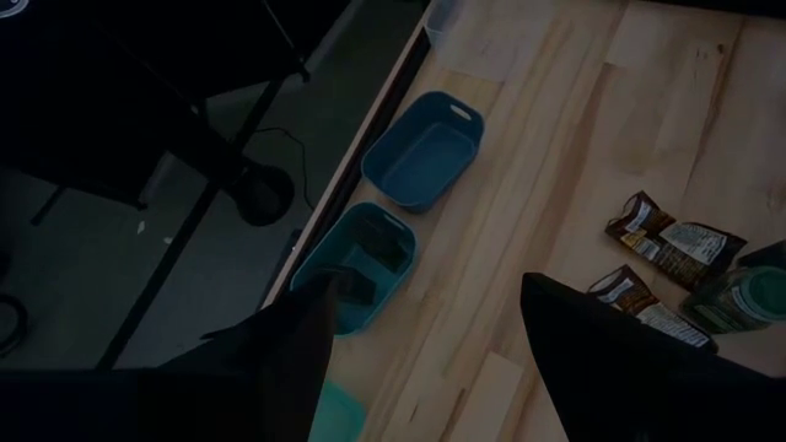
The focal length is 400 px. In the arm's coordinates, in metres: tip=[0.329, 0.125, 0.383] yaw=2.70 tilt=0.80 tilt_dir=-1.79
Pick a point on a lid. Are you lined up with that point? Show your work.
Lid: pixel (765, 283)
Going straight down, the gripper lands at: (482, 377)
Error right in the picture ≈ 0.239 m
Error up in the picture ≈ 0.060 m
Picture right, in the arm's axes = (cos(yaw), sin(yaw)) = (cos(2.70), sin(2.70)) = (-0.904, 0.427)
Picture up, in the arm's axes = (-sin(yaw), cos(yaw)) = (-0.427, -0.904)
Move = error right × picture right + error up × picture up = 0.239 × (-0.904, 0.427) + 0.060 × (-0.427, -0.904) = (-0.242, 0.048) m
Goal = tip + move = (0.329, 0.125) + (-0.242, 0.048) = (0.087, 0.173) m
Length of the move = √((-0.242)² + 0.048²) = 0.247 m
Lined up (within 0.02 m)? 0.247 ≥ 0.02, so no
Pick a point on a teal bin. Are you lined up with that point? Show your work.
Teal bin: pixel (370, 243)
Going straight down, the gripper lands at: (482, 377)
Error right in the picture ≈ -0.117 m
Error up in the picture ≈ 0.151 m
Picture right, in the arm's axes = (cos(yaw), sin(yaw)) = (cos(2.70), sin(2.70)) = (-0.904, 0.427)
Picture up, in the arm's axes = (-sin(yaw), cos(yaw)) = (-0.427, -0.904)
Move = error right × picture right + error up × picture up = -0.117 × (-0.904, 0.427) + 0.151 × (-0.427, -0.904) = (0.041, -0.186) m
Goal = tip + move = (0.329, 0.125) + (0.041, -0.186) = (0.370, -0.061) m
Length of the move = √(0.041² + (-0.186)²) = 0.190 m
Lined up (within 0.02 m)? 0.190 ≥ 0.02, so no
